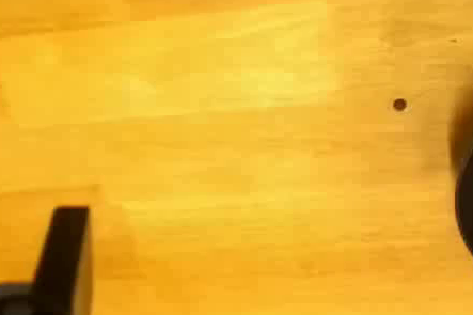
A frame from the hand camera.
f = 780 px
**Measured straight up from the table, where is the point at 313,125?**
0.000 m

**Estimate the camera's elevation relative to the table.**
0.542 m

